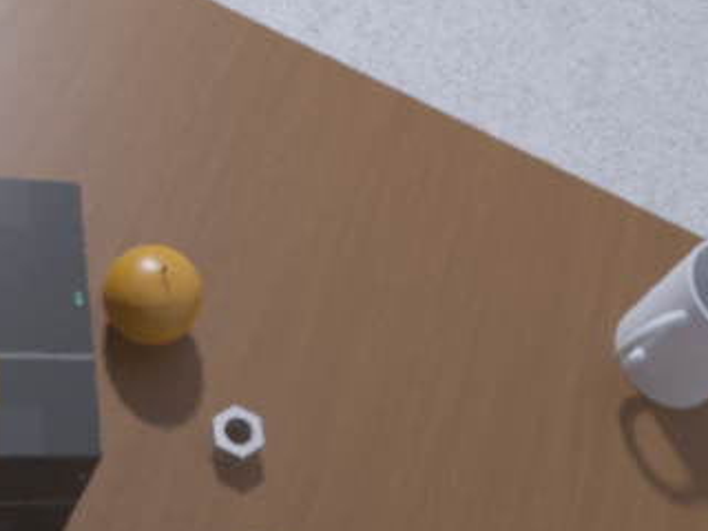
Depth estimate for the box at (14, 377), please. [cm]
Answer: Around 73.7 cm.
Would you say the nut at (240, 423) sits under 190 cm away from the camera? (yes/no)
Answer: Yes.
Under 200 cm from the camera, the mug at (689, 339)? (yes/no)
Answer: Yes.
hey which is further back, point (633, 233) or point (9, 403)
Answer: Point (633, 233).
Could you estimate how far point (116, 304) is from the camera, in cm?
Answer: Around 93.8 cm.
